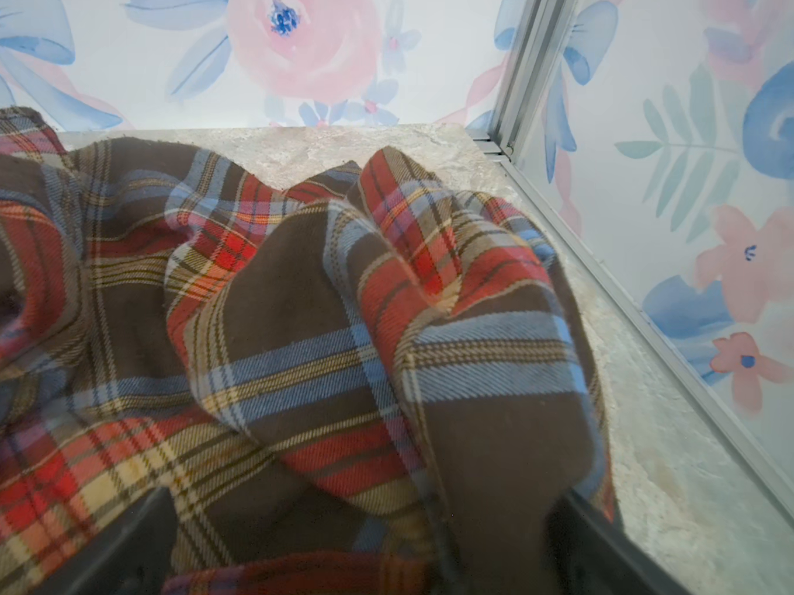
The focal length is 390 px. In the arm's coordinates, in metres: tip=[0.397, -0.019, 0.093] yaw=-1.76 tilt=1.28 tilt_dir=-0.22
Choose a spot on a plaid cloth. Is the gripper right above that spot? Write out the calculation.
Plaid cloth: at (110, 320)
Going straight down, the gripper lands at: (346, 555)
Gap right in the picture ≈ -0.095 m
Gap up in the picture ≈ 0.072 m
Picture right, in the arm's axes = (cos(yaw), sin(yaw)) = (cos(-1.76), sin(-1.76)) = (-0.188, -0.982)
Picture up, in the arm's axes = (-sin(yaw), cos(yaw)) = (0.982, -0.188)
Move = gap right * picture right + gap up * picture up = -0.095 * (-0.188, -0.982) + 0.072 * (0.982, -0.188) = (0.089, 0.080) m
Target = tip + move = (0.397, -0.019) + (0.089, 0.080) = (0.486, 0.061) m
Length of the move = sqrt(0.089^2 + 0.080^2) = 0.120 m
Lined up (within 0.02 m)? 0.120 >= 0.02, so no
